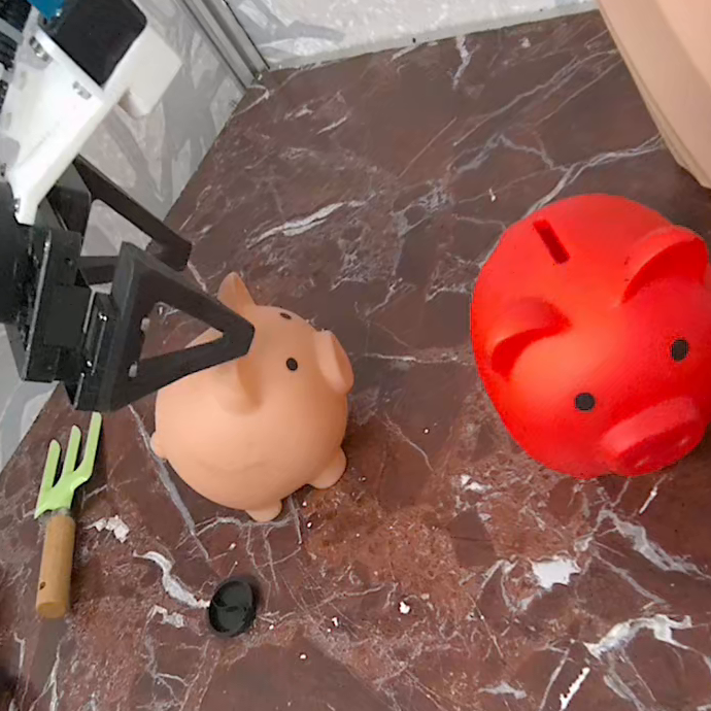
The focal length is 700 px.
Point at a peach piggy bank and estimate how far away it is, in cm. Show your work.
Pixel: (256, 418)
Edge pixels: (212, 501), (311, 326)
Apparent size = sqrt((311 - 212)**2 + (501 - 326)**2) = 201 px
Real size ~ 10.9 cm
Distance from the camera = focal length * real size / apparent size = 700 * 10.9 / 201 = 38.0 cm
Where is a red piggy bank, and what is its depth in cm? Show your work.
Pixel: (606, 329)
Edge pixels: (547, 207), (663, 467)
Apparent size = sqrt((663 - 547)**2 + (467 - 207)**2) = 285 px
Real size ~ 11.1 cm
Distance from the camera = focal length * real size / apparent size = 700 * 11.1 / 285 = 27.3 cm
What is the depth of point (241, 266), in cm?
61.1
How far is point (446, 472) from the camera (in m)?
0.389
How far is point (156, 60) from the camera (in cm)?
27.5
